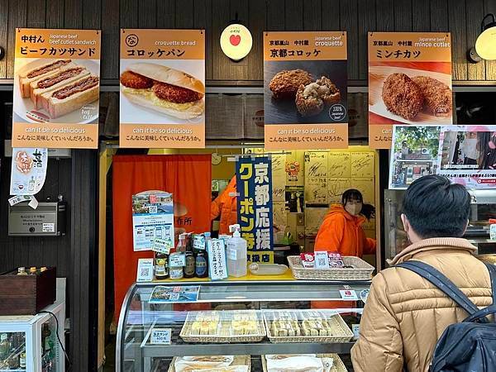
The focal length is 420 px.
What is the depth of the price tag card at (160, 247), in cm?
334.9
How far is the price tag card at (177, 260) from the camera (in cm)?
313.9
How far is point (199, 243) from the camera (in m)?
3.19
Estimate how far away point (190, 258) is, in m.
3.17
